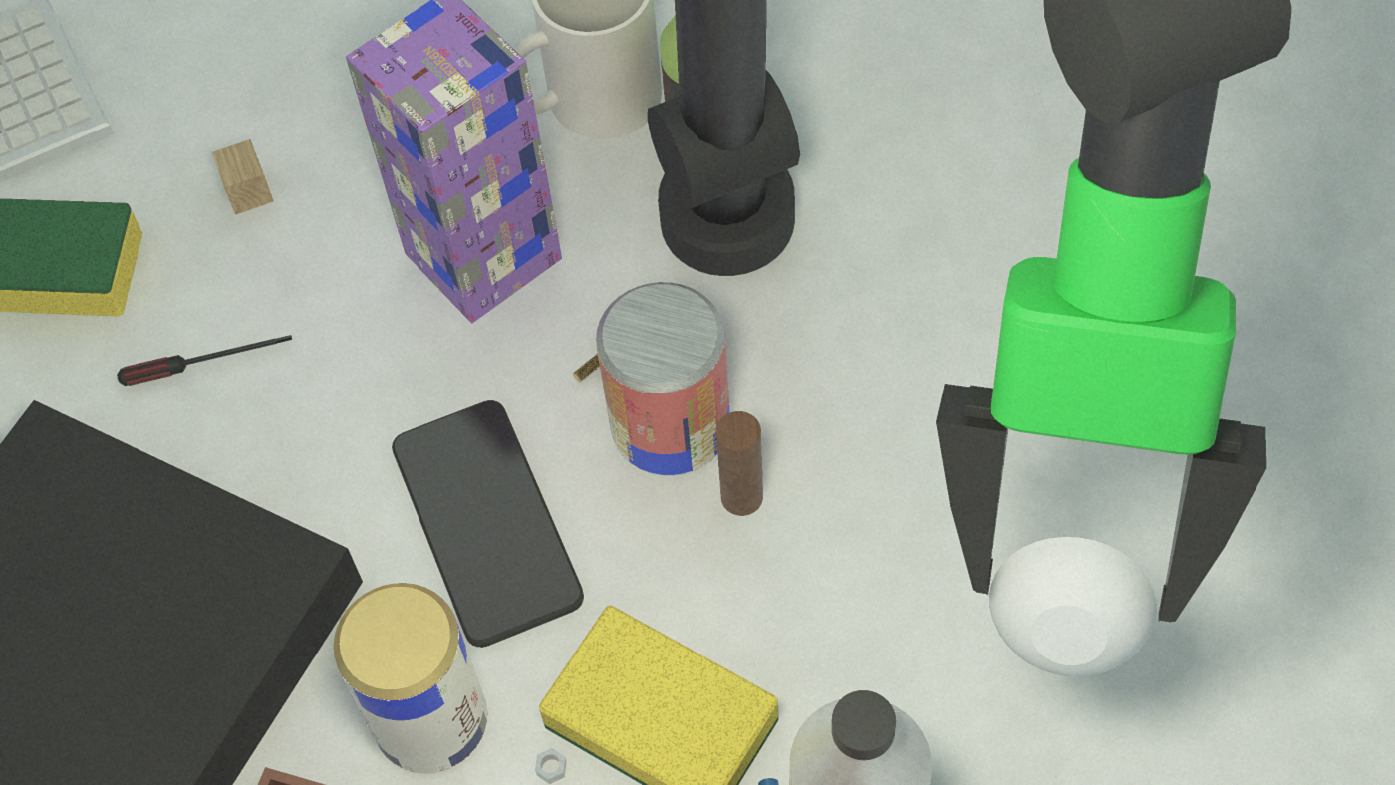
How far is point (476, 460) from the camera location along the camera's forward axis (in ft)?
4.089

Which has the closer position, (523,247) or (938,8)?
(523,247)

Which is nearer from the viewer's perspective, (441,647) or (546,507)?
(441,647)

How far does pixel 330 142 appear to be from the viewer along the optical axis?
4.532 feet

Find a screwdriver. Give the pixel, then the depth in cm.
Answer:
(179, 363), 128.7 cm

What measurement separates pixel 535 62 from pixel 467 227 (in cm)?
22.5

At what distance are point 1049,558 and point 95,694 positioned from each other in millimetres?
538

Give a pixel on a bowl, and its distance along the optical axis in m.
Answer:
(1072,606), 0.959 m

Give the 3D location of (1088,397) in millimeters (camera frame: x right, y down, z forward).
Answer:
(169, 2, 882)

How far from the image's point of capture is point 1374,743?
1.142 meters

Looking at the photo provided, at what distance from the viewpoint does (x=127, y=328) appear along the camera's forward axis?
1.315m

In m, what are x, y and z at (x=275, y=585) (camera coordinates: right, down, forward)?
(-0.241, 0.110, 1.167)

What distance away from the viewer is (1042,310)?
0.871m

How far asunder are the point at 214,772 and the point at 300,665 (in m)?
0.082

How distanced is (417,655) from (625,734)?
0.137 m

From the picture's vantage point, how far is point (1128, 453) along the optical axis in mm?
1239

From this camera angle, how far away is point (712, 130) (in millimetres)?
1205

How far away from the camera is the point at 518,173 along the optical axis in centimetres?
122.4

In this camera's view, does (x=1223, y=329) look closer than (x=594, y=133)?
Yes
